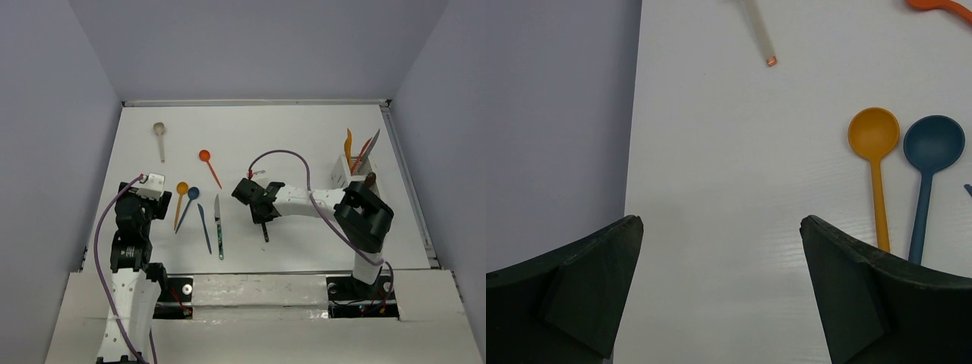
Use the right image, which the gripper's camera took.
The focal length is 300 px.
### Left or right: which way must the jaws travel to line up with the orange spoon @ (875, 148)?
Right.

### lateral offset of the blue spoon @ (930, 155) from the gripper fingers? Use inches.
6.6 inches right.

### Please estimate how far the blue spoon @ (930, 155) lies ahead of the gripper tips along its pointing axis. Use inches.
3.4 inches.

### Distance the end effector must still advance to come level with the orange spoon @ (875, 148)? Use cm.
10.6 centimetres.

